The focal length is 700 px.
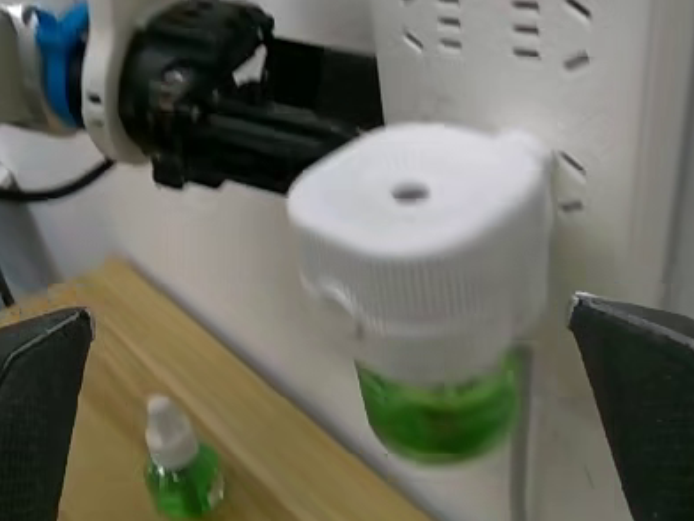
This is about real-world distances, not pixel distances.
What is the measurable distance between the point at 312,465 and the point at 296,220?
29.5 cm

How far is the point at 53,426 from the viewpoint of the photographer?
8.2 centimetres

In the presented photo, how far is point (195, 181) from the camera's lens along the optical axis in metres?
0.232

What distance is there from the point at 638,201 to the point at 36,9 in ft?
0.663

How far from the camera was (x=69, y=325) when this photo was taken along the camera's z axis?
0.093 m

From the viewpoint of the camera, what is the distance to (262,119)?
21.3cm

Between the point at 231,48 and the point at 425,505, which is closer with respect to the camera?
the point at 231,48

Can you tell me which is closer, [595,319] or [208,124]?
[595,319]

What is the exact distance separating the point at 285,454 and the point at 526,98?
30.7 cm

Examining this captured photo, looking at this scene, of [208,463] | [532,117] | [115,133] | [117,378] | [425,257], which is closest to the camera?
[425,257]

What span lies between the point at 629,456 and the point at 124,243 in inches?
22.59

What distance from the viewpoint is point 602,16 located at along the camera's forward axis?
161 millimetres

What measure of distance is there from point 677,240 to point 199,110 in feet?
0.481

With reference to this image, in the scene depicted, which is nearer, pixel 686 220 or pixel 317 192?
pixel 317 192

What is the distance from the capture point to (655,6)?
0.156 meters

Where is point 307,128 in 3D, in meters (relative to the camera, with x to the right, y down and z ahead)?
(-0.012, -0.039, 0.208)

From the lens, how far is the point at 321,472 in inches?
16.41

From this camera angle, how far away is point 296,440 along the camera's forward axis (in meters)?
0.438

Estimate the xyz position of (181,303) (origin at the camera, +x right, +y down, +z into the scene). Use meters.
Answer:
(-0.137, 0.036, 0.564)

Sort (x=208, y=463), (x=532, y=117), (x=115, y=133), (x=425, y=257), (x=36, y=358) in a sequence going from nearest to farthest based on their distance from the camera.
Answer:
(x=36, y=358), (x=425, y=257), (x=532, y=117), (x=115, y=133), (x=208, y=463)

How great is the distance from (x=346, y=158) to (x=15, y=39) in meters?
0.140

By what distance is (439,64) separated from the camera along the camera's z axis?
196mm

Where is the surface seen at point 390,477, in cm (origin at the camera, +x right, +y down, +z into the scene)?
(2.5, 13.1, 42.3)
